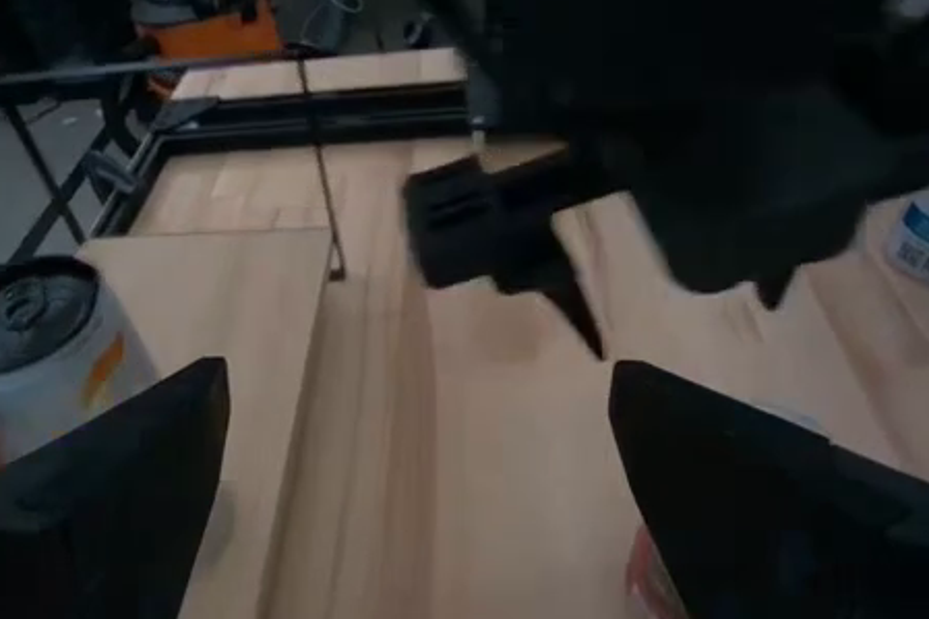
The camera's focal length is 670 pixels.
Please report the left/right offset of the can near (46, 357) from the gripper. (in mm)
112mm left

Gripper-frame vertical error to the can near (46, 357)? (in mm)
38mm down

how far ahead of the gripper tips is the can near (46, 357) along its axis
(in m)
0.089m

